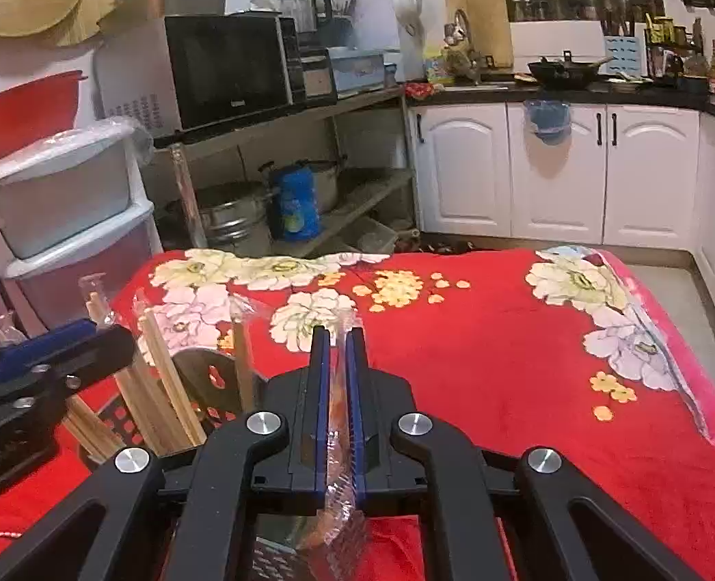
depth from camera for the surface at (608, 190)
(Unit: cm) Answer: about 142 cm
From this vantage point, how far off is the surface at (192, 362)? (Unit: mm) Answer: about 236 mm
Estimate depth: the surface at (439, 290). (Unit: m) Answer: about 0.53 m
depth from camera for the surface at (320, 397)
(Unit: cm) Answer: about 9 cm
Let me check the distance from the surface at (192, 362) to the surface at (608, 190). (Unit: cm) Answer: about 167 cm
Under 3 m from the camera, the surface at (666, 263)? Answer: yes
